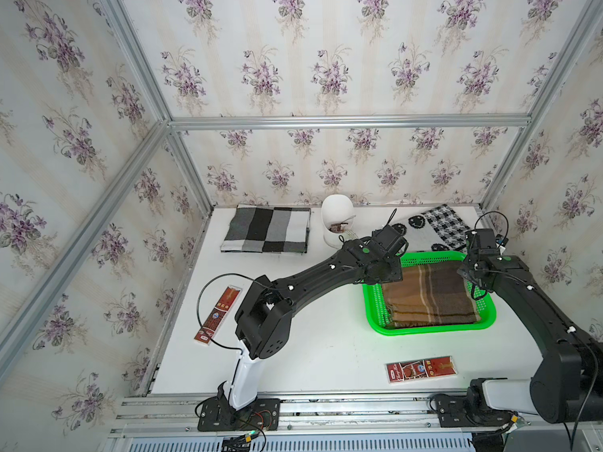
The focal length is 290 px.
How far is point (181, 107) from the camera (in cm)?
93.9
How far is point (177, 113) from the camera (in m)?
0.950
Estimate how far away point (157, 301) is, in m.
0.935
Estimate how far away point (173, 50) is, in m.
0.818
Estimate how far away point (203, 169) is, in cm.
112.1
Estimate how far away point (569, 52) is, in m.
0.805
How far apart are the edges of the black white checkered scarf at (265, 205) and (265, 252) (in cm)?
23.9
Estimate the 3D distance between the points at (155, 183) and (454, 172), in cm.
108.0
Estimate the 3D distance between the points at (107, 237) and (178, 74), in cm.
51.1
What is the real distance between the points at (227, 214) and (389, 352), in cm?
82.9
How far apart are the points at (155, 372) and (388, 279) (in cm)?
70.8
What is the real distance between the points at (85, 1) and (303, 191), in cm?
79.1
